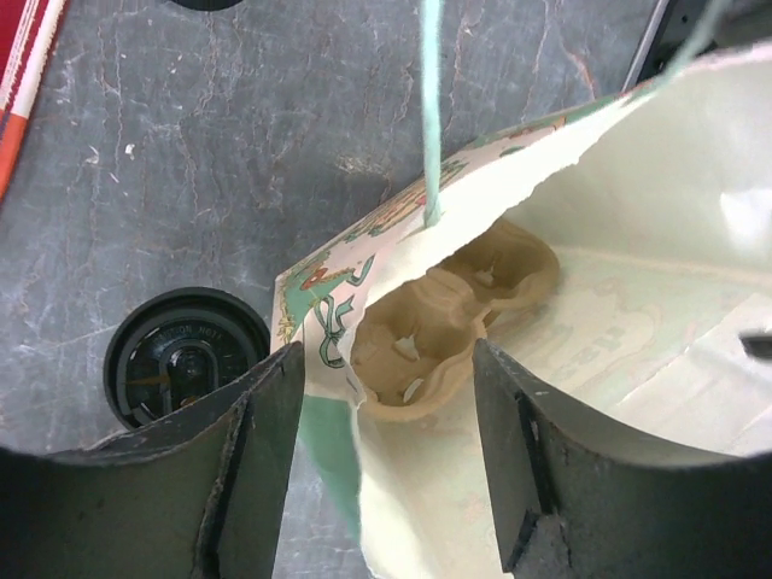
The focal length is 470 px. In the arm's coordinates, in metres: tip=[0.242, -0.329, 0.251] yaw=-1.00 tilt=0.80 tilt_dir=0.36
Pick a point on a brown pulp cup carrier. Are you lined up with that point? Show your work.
Brown pulp cup carrier: at (416, 337)
Going straight down, the gripper lands at: (328, 285)
Offset right in the image ≈ 0.053 m
Offset up in the image ≈ -0.030 m
Image right, in the arm's axes = (cos(yaw), sin(yaw)) = (cos(-1.00), sin(-1.00)) = (0.540, -0.841)
Image up, in the arm's axes = (-sin(yaw), cos(yaw)) = (0.841, 0.540)
Move = offset right × image right + offset up × image up = 0.053 × (0.540, -0.841) + (-0.030) × (0.841, 0.540) = (0.003, -0.061) m
Goal = tip + move = (0.242, -0.329) + (0.003, -0.061) = (0.245, -0.390) m
Length of the move = √(0.003² + (-0.061)²) = 0.061 m
Lined up (within 0.02 m)? 0.061 ≥ 0.02, so no
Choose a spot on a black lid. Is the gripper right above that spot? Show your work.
Black lid: at (194, 338)
Going straight down, the gripper lands at: (328, 285)
Offset right in the image ≈ -0.080 m
Offset up in the image ≈ -0.015 m
Image right, in the arm's axes = (cos(yaw), sin(yaw)) = (cos(-1.00), sin(-1.00)) = (0.540, -0.841)
Image up, in the arm's axes = (-sin(yaw), cos(yaw)) = (0.841, 0.540)
Move = offset right × image right + offset up × image up = -0.080 × (0.540, -0.841) + (-0.015) × (0.841, 0.540) = (-0.056, 0.059) m
Goal = tip + move = (0.242, -0.329) + (-0.056, 0.059) = (0.186, -0.270) m
Length of the move = √((-0.056)² + 0.059²) = 0.081 m
Lined up (within 0.02 m)? 0.081 ≥ 0.02, so no
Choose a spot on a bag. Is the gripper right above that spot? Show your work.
Bag: at (639, 189)
Going straight down, the gripper lands at: (328, 285)
Offset right in the image ≈ 0.163 m
Offset up in the image ≈ 0.064 m
Image right, in the arm's axes = (cos(yaw), sin(yaw)) = (cos(-1.00), sin(-1.00)) = (0.540, -0.841)
Image up, in the arm's axes = (-sin(yaw), cos(yaw)) = (0.841, 0.540)
Move = offset right × image right + offset up × image up = 0.163 × (0.540, -0.841) + 0.064 × (0.841, 0.540) = (0.142, -0.103) m
Goal = tip + move = (0.242, -0.329) + (0.142, -0.103) = (0.384, -0.432) m
Length of the move = √(0.142² + (-0.103)²) = 0.175 m
Lined up (within 0.02 m)? 0.175 ≥ 0.02, so no
